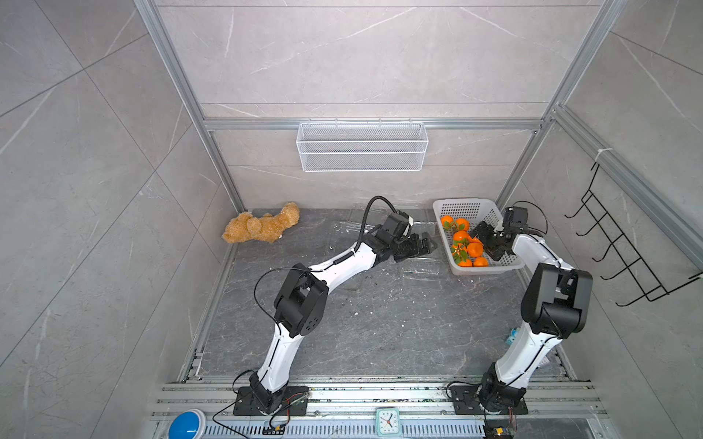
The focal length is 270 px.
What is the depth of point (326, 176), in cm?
113.1
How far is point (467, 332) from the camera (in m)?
0.880
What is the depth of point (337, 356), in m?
0.831
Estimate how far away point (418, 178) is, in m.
1.133
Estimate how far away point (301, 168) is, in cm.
95.0
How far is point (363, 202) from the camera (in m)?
1.235
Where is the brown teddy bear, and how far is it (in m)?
(246, 226), 0.988 m
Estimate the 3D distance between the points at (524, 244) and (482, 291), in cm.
36.1
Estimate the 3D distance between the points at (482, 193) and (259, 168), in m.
0.978
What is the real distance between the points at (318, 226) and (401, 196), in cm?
39.9
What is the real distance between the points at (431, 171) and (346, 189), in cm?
36.8
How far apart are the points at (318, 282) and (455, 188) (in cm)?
87.2
